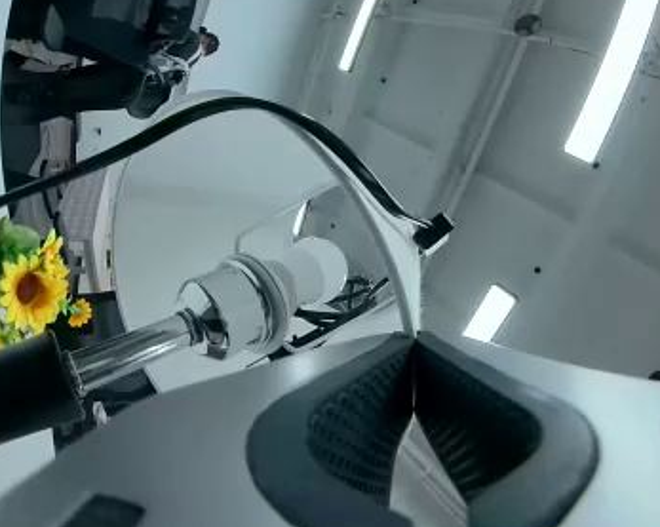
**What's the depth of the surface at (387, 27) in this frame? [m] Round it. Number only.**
2.7

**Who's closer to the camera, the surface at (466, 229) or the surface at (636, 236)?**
surface at (636, 236)

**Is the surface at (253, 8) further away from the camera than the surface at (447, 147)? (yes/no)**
yes

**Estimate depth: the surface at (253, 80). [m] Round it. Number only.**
3.5

